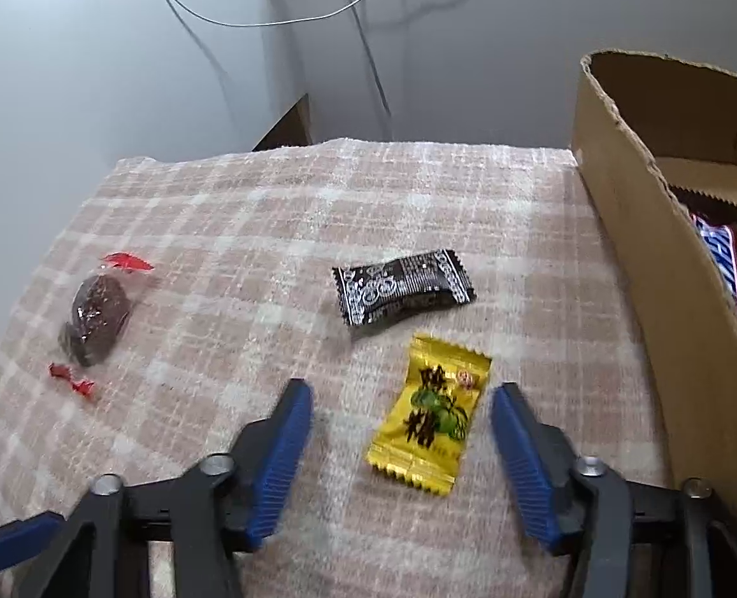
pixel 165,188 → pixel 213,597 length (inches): 11
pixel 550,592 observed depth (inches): 3
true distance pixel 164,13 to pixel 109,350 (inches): 15
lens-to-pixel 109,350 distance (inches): 7
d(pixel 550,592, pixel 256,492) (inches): 3
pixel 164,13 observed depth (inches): 12
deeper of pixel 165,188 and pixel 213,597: pixel 165,188
